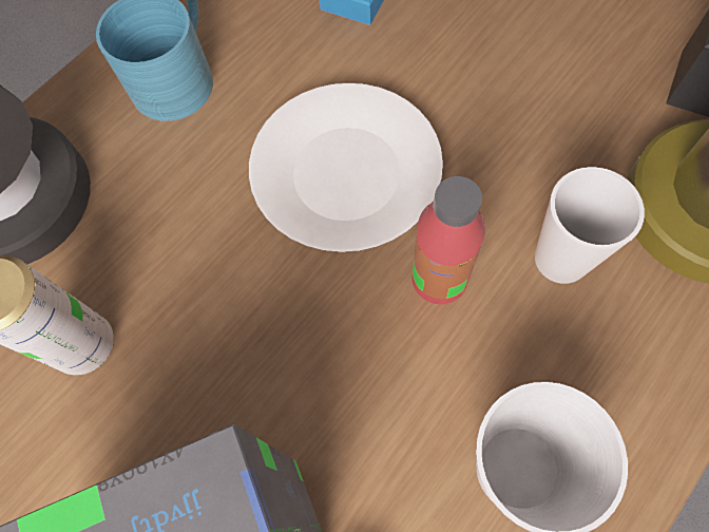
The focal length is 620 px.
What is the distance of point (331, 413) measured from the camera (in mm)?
488

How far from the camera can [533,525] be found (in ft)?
1.200

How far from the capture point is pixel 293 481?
41.1cm

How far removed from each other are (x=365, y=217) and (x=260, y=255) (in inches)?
3.87

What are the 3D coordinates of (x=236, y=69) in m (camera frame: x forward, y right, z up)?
(0.619, -0.117, 0.197)

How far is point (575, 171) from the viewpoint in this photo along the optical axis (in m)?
0.450

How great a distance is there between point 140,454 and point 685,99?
563 millimetres

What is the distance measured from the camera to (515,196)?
551mm

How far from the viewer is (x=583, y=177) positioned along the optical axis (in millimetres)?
457

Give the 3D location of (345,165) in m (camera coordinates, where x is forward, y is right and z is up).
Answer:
(0.567, -0.008, 0.092)

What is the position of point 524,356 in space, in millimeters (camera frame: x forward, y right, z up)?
(497, 138, -73)

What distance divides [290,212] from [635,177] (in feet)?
0.966

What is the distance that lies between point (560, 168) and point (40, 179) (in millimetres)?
461

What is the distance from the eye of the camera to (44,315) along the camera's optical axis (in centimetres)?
41.2

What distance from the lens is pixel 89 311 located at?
479mm

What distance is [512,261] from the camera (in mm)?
528

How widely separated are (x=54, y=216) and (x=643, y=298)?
50.0 centimetres

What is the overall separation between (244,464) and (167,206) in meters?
0.345
